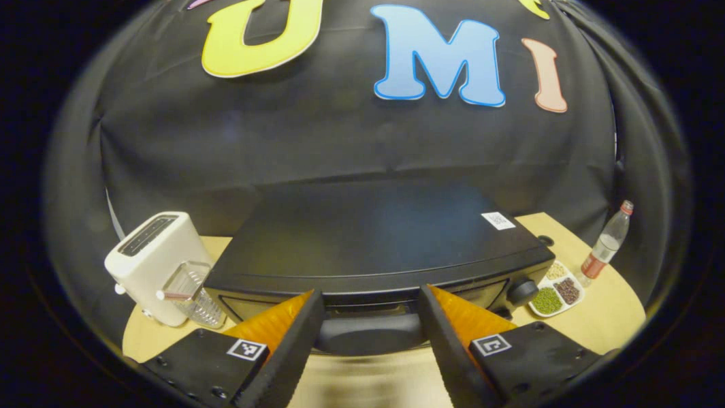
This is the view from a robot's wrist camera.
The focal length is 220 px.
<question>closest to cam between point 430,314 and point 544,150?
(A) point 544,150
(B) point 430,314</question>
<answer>B</answer>
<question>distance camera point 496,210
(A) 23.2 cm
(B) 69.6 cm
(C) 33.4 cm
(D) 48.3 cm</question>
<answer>A</answer>
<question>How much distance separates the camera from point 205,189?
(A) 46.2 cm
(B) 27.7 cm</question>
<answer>A</answer>
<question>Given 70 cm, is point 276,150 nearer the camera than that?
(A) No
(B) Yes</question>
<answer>B</answer>
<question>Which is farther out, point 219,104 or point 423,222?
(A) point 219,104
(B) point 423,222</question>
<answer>A</answer>
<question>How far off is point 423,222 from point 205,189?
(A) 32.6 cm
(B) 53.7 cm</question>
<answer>B</answer>
